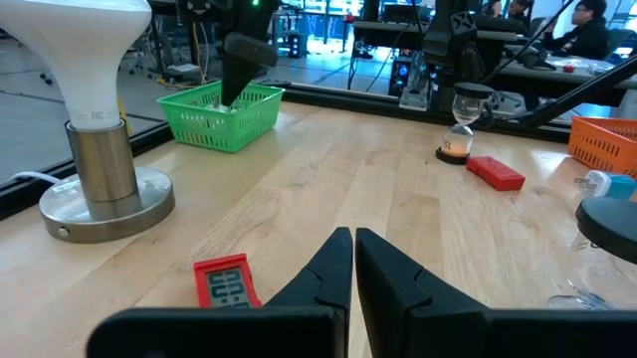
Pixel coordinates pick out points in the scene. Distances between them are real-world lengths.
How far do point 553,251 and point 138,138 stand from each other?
1.472ft

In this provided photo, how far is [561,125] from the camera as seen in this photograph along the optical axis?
54.9 centimetres

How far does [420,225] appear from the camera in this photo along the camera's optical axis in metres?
0.30

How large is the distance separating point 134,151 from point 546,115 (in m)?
0.62

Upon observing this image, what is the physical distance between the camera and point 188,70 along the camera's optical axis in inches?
145.92

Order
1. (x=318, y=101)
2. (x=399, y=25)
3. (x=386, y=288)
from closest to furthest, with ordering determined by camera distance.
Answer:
(x=386, y=288) → (x=318, y=101) → (x=399, y=25)

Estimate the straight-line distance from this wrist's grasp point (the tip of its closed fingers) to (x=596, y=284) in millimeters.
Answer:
132

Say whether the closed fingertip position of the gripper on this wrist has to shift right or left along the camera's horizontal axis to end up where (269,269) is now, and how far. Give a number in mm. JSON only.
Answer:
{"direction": "left", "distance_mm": 48}

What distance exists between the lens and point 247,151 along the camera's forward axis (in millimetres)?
416

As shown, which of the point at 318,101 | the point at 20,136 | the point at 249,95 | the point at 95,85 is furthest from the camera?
the point at 20,136

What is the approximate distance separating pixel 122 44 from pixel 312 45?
473.5 centimetres

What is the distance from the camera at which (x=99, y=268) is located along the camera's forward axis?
222 mm

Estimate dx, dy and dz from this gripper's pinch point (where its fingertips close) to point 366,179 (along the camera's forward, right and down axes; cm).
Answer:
(26.0, 4.2, -2.2)

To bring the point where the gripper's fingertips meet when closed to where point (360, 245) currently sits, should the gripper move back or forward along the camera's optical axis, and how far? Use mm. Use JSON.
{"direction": "back", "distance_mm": 18}

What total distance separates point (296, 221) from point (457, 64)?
432 mm

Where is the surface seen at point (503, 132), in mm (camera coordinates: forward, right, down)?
(559, 318, -87)

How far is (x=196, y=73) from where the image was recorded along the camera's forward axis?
12.314 feet

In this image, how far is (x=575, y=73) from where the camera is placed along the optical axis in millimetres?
808

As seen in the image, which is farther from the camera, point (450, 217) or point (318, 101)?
point (318, 101)

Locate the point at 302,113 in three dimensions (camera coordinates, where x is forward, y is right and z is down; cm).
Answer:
(58.0, -3.4, -12.3)

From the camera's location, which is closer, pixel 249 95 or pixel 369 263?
pixel 369 263

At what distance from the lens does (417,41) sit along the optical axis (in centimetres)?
90.4

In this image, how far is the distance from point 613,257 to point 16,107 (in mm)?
3917

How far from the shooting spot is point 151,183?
294 millimetres

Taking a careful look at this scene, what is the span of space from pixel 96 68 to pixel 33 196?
0.15 meters

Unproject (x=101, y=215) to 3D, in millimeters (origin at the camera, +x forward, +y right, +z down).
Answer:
(246, -170, 25)

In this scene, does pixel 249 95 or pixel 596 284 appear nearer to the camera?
pixel 596 284
